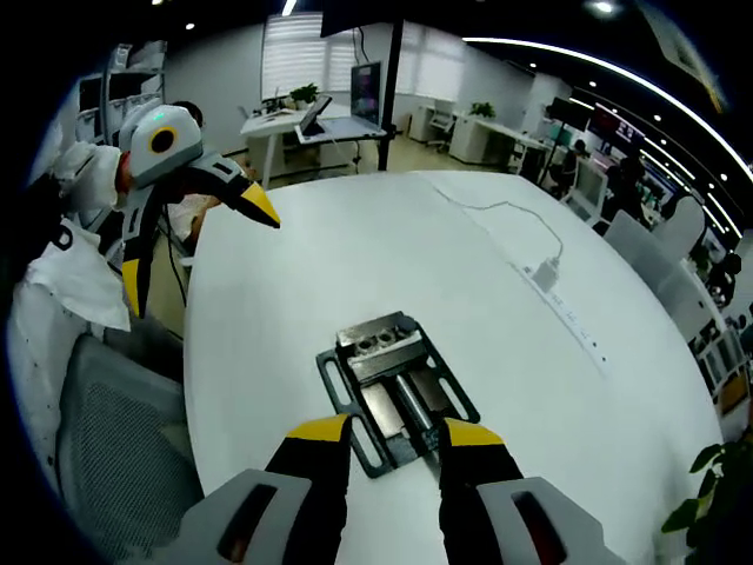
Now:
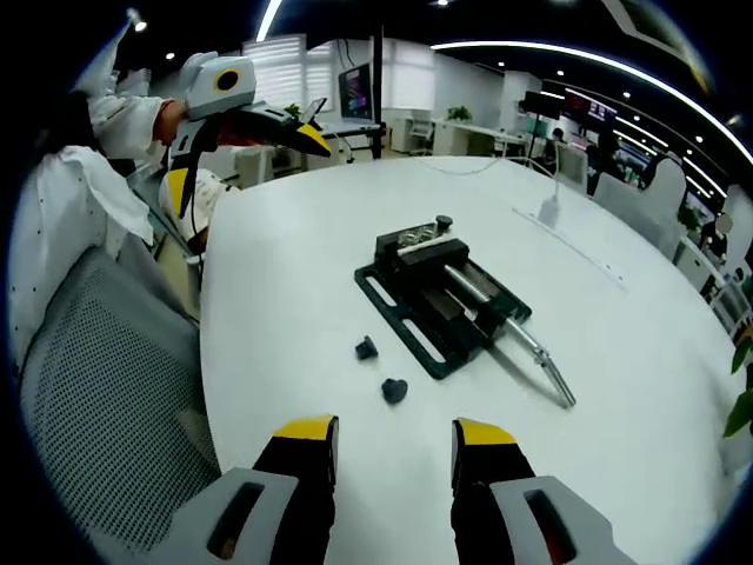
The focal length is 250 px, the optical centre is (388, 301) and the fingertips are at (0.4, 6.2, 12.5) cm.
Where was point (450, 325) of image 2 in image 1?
[386, 442]
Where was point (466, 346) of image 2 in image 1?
[398, 461]
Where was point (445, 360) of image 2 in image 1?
[380, 465]
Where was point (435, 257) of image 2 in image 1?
[387, 369]
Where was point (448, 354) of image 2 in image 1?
[384, 461]
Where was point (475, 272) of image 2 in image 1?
[430, 378]
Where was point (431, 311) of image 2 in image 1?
[374, 423]
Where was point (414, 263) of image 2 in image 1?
[364, 378]
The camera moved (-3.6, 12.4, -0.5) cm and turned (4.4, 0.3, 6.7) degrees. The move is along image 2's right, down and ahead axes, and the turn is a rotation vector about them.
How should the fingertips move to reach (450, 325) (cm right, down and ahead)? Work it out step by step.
In image 1: (386, 442)
Lens distortion: too large to triangulate
Depth by eye ≈ 19.7 cm
Right of the camera = (x - centre x) * depth / focal length = (450 - 388) * 19.7 / 250 = 4.9 cm
Down from the camera = (y - centre y) * depth / focal length = (325 - 301) * 19.7 / 250 = 1.9 cm
From the fingertips = (right, down, depth) - fingertips = (4.9, 1.9, 19.7) - (0.4, 6.2, 12.5) = (4.5, -4.3, 7.2) cm
Between the fingers? no
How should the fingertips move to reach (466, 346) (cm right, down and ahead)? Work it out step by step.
In image 1: (398, 461)
Lens distortion: too large to triangulate
Depth by eye ≈ 18.5 cm
Right of the camera ≈ 6.0 cm
Down from the camera ≈ 3.5 cm
From the fingertips = (right, down, depth) - fingertips = (6.0, 3.5, 18.5) - (0.4, 6.2, 12.5) = (5.6, -2.7, 6.0) cm
Between the fingers? no
